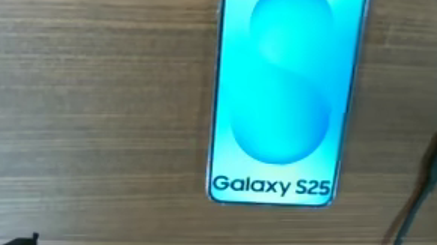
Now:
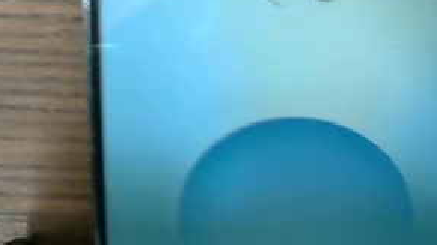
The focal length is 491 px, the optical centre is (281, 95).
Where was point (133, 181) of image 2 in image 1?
[234, 8]
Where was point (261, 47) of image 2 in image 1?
out of view
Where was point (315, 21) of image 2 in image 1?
out of view
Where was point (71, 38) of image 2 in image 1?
out of view
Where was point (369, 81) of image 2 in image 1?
out of view
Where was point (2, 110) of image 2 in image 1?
out of view
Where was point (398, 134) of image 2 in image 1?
out of view
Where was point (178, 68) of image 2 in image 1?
out of view
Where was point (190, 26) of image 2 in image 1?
out of view
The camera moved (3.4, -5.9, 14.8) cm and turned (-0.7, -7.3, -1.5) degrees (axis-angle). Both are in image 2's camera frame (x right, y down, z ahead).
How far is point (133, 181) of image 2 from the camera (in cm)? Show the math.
In image 1: (234, 8)
Lens distortion: small
Without the rotation = (234, 8) rotated by (0.7, 7.3, 1.5) degrees = (299, 2)
Shift in y = 2 - 181 = -179 px
Pixels from centre = 2 - 95 = -93 px
Depth = (focal length * move down - pixels from centre * move ahead) / shift = (491 * (-5.9) - (-93) * 14.8) / (-179) = (-2896.9 - (-1376.4)) / (-179) = -1520.5 / (-179) = 8.5 cm
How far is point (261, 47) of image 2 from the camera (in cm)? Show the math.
In image 1: out of view, so can't triangulate
Depth by eye ≈ 7.5 cm
